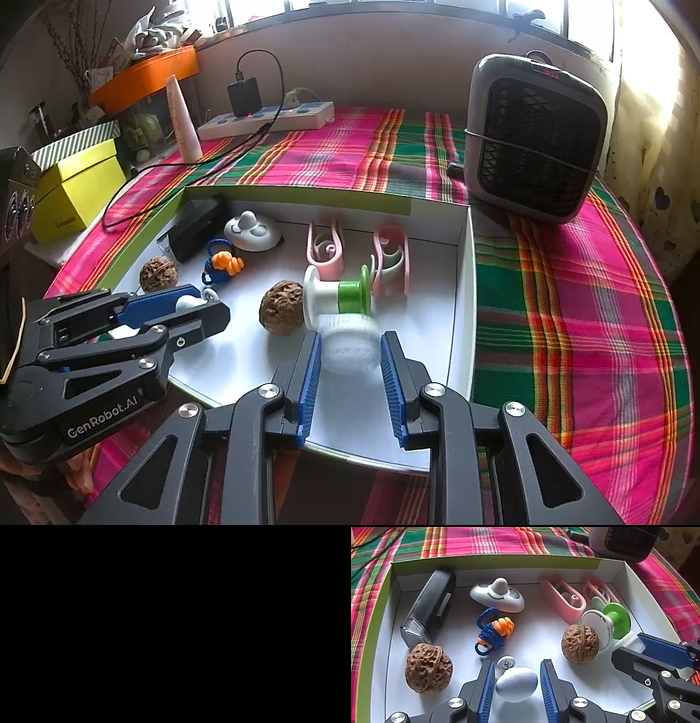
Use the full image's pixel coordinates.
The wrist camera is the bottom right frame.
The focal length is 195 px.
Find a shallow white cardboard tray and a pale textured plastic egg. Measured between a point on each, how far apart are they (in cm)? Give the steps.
Shallow white cardboard tray: at (637, 581), depth ≈ 17.8 cm
Pale textured plastic egg: at (516, 683), depth ≈ 10.2 cm
Gap across the image ≈ 14.9 cm
Depth gap = 17.8 − 10.2 = 7.6 cm
Total distance = √(gap across the image² + depth gap²) = √(14.9² + 7.6²) = 16.7 cm
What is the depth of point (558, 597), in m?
0.164
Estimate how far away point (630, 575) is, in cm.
18.7
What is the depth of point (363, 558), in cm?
18.7
